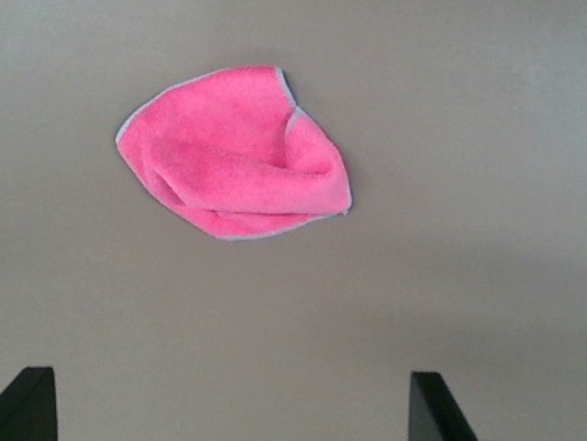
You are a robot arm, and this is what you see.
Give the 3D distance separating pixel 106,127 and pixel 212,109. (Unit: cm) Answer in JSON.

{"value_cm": 10.0}

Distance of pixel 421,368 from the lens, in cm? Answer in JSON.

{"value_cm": 60.5}

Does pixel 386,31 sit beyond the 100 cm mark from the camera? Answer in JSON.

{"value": false}

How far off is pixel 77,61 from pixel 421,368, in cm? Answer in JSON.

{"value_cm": 43.7}

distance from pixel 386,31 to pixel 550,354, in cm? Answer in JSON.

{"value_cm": 35.0}

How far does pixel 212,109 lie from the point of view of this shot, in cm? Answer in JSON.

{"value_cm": 54.2}

